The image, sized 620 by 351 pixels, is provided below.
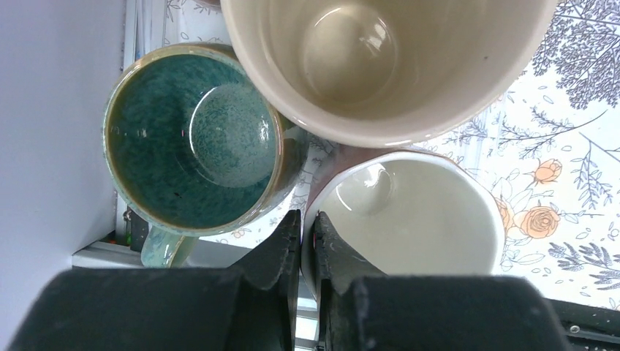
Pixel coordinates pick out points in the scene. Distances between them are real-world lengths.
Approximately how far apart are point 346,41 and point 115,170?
16.3 centimetres

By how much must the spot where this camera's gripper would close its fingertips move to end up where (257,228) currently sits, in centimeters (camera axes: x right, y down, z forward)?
(-4.0, 2.0, 9.9)

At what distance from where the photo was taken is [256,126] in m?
0.227

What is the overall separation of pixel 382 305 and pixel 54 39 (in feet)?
0.849

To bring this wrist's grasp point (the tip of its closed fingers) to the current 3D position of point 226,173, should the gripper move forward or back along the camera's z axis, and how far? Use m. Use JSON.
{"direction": "forward", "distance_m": 0.080}

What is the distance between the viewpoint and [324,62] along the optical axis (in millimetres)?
219

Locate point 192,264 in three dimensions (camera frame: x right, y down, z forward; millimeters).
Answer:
(-97, 70, 256)

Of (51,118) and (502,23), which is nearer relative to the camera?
(502,23)

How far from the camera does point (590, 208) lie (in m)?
0.235

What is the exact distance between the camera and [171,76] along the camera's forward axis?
0.188 meters

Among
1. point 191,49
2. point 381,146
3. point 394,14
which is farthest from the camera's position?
point 394,14

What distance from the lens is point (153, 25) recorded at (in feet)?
0.733

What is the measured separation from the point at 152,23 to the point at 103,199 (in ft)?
0.513

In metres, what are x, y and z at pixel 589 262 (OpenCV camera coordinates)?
(0.217, 0.065, 0.243)

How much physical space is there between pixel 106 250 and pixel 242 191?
0.147 meters

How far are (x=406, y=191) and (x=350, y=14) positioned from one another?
12.7cm

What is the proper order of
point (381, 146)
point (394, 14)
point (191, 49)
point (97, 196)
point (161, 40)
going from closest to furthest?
point (381, 146)
point (191, 49)
point (394, 14)
point (161, 40)
point (97, 196)

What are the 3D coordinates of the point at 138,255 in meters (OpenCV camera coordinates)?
(-0.149, 0.066, 0.269)

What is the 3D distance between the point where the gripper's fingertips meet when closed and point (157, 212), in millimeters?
81

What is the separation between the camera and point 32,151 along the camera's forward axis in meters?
0.200

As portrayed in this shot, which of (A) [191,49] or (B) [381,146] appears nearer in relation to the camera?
(B) [381,146]

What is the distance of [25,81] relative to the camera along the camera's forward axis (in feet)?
0.613

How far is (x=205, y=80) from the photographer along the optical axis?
8.27 inches

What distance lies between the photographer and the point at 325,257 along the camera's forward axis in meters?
0.090

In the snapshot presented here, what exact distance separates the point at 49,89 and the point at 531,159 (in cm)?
33.6

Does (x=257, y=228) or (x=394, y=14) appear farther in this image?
(x=257, y=228)

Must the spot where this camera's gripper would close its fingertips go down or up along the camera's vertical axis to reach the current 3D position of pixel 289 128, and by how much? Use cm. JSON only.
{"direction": "up", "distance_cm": 4.4}
